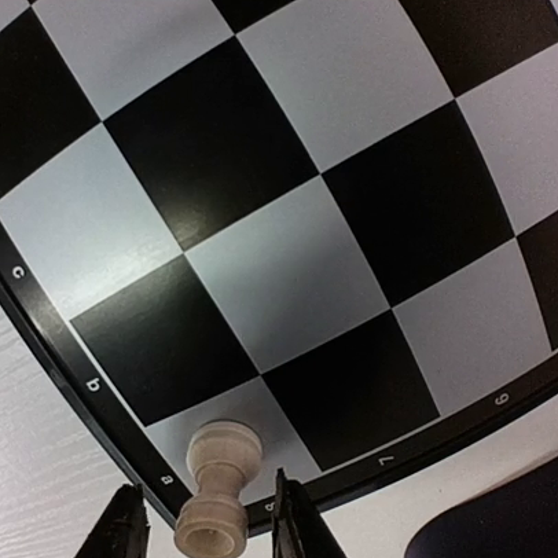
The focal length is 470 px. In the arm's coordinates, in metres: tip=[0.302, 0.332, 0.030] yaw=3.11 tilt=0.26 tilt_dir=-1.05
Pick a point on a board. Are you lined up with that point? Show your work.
Board: at (312, 190)
Where the gripper would land: (207, 506)
Error right in the image ≈ 0.020 m
Error up in the image ≈ 0.066 m
Image right, in the arm's axes = (cos(yaw), sin(yaw)) = (cos(3.11), sin(3.11)) = (-1.000, 0.032)
Image up, in the arm's axes = (-sin(yaw), cos(yaw)) = (-0.032, -1.000)
Move = error right × image right + error up × image up = 0.020 × (-1.000, 0.032) + 0.066 × (-0.032, -1.000) = (-0.022, -0.065) m
Goal = tip + move = (0.302, 0.332) + (-0.022, -0.065) = (0.280, 0.267) m
Length of the move = √((-0.022)² + (-0.065)²) = 0.069 m
Lined up (within 0.02 m)? 0.069 ≥ 0.02, so no
